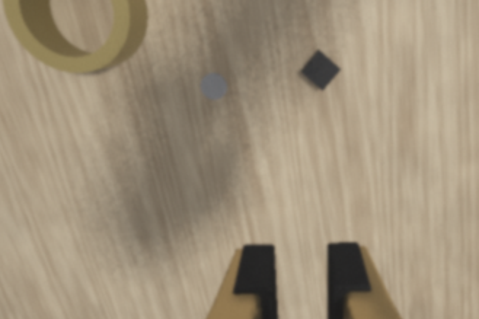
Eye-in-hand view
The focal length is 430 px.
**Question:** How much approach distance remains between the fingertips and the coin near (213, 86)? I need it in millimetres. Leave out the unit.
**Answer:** 320

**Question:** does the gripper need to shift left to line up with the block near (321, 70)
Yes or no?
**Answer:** No.

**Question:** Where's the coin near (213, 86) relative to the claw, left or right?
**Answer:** left

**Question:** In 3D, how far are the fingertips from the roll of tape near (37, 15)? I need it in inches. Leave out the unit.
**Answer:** 14.9

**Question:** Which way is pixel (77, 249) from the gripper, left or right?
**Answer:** left

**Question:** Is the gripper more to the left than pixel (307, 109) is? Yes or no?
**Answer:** Yes.

